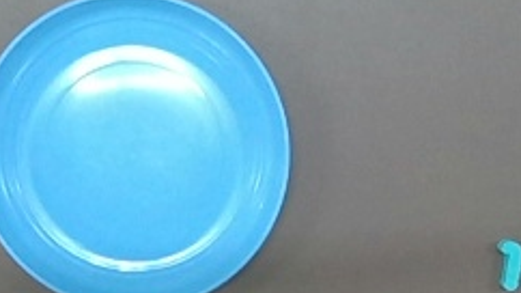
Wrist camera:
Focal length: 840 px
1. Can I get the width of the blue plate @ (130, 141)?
Approx. 19.6 centimeters.
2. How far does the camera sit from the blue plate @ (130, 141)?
Approx. 53.3 centimeters.
